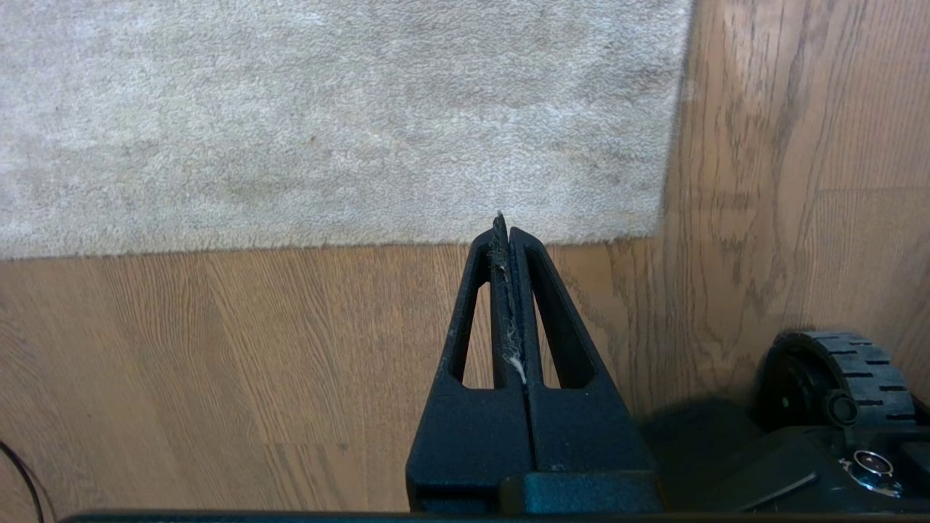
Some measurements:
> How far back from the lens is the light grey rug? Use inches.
18.0
